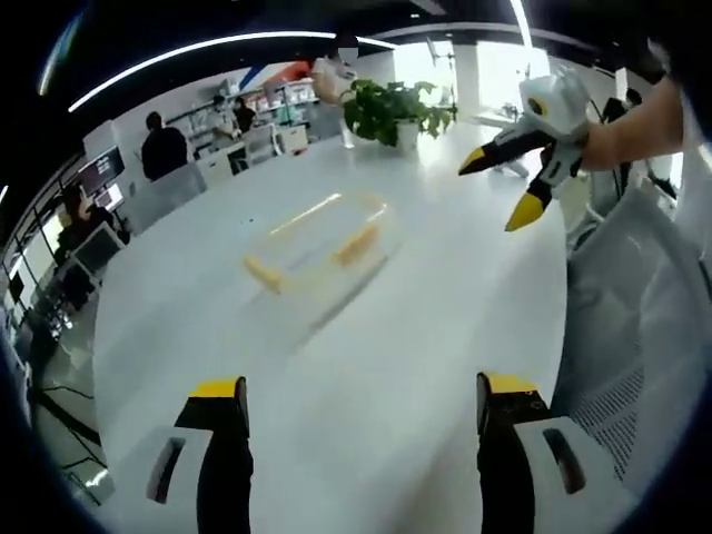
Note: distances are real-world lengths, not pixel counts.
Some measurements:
Q: distance between point <348, 72> and point <257, 107>?
Answer:
The distance is about 352.0cm.
If I'm looking through this camera, how far away is point <257, 107>?
Answer:
The camera is 348.5cm from point <257, 107>.
What's the depth to point <209, 260>?
Answer:
Depth: 38.7cm.
Which of point <348, 72> and point <485, 115> is the camera farther from?
Answer:
I'd go with point <485, 115>.
From the camera, how far is point <323, 66>?
Answer:
That's 113.9cm.
